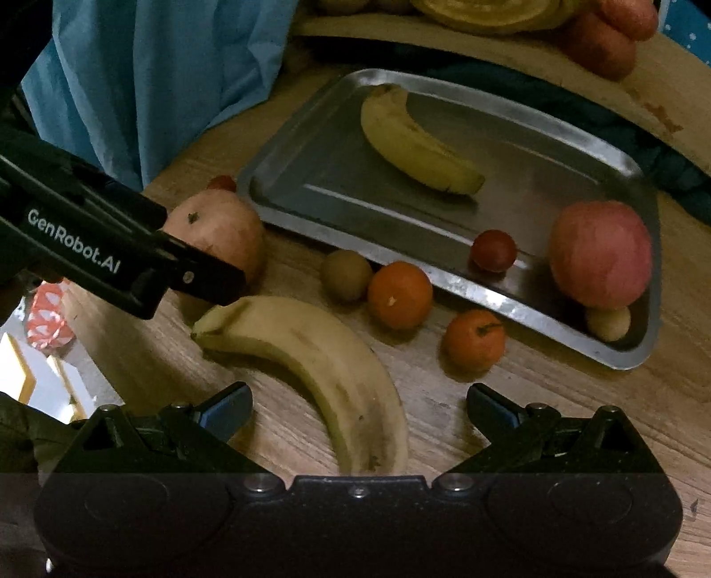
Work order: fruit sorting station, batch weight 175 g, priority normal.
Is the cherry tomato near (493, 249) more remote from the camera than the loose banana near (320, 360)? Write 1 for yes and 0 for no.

1

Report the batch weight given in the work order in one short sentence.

The batch weight is 175 g.

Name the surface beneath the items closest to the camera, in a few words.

A wood-grain tabletop

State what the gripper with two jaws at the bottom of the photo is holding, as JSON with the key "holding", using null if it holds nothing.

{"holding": null}

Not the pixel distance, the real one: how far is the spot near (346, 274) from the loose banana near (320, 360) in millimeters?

50

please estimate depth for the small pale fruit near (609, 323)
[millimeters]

141

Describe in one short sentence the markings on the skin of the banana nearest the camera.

Its pale yellow skin has brownish smudges and small dark spots.

